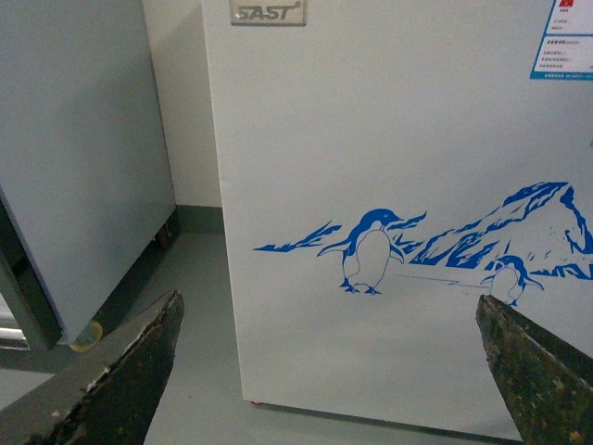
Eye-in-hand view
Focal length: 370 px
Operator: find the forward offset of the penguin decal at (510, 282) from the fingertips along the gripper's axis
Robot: 10.4 inches ahead.
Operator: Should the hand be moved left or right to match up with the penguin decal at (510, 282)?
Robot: Right, I think.
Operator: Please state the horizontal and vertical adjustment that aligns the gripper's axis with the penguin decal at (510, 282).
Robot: Move 9.6 inches to the right and 7.9 inches down.
